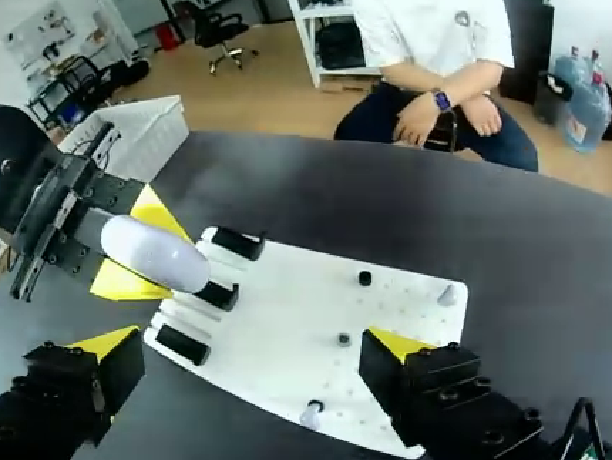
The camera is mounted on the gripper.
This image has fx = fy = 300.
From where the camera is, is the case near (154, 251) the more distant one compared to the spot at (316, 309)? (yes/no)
no

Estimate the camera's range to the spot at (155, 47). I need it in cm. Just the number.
378.6

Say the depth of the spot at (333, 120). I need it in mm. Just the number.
1695

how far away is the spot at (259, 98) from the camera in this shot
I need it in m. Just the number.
2.030

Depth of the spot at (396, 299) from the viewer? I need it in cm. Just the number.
25.9

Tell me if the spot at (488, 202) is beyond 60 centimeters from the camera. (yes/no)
no

